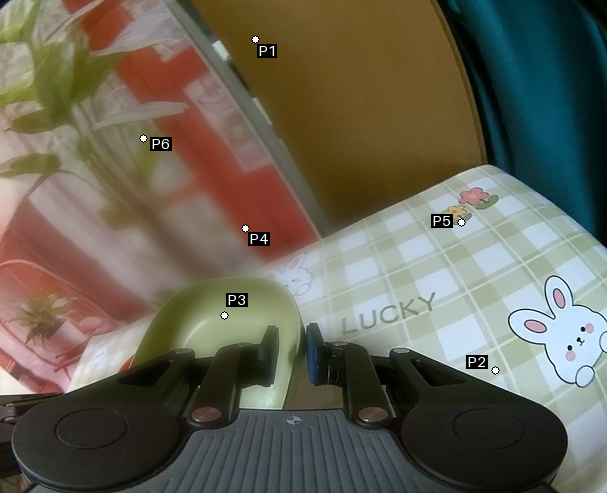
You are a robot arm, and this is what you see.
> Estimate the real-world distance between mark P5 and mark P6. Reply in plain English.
Around 41.4 cm, point to point.
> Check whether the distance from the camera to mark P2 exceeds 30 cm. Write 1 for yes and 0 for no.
0
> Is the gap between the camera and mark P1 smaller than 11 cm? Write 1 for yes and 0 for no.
0
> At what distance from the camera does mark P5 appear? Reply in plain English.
I'd say 27.5 cm.
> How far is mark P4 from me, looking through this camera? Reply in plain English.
42.2 cm from the camera.
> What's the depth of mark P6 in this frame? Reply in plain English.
Depth: 32.4 cm.
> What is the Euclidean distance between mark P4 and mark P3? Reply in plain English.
Around 23.5 cm, point to point.
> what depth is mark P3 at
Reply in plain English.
Mark P3 sits about 20.8 cm away.
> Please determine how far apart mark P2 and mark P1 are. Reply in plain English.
Roughly 42.2 cm in a straight line.
